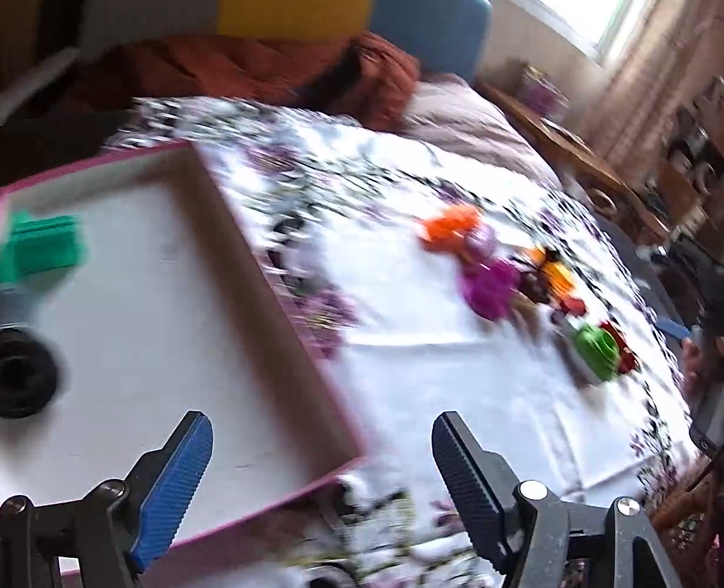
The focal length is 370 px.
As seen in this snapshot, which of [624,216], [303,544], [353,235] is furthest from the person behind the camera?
[624,216]

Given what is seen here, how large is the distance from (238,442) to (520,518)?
0.149 m

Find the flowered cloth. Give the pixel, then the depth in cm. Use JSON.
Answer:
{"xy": [449, 401], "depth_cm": 23.6}

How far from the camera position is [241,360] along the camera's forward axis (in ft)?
0.660

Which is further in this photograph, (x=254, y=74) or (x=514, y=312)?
(x=254, y=74)

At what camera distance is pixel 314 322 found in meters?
0.239

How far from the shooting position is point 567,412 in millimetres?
273

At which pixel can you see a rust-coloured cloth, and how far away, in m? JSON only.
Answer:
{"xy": [242, 69], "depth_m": 0.606}

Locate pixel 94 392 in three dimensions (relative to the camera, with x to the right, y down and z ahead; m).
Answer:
(-0.146, 0.053, 0.156)

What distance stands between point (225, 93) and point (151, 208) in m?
0.396

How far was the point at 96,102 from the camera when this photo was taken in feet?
1.667

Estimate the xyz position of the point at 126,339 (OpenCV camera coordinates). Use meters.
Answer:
(-0.139, 0.026, 0.182)

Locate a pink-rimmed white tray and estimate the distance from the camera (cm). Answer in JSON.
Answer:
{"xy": [165, 155], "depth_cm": 27.3}

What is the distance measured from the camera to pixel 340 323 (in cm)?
24.4

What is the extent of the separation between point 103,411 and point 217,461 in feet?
0.229

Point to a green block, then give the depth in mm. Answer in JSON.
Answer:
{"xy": [43, 249], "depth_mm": 170}

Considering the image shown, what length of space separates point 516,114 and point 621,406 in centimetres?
101.8

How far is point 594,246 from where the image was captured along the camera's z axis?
549 mm

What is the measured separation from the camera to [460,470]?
8.5 centimetres

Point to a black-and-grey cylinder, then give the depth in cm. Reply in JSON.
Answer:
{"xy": [13, 371], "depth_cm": 11.6}

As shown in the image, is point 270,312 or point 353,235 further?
point 353,235

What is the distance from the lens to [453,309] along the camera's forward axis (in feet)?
0.983
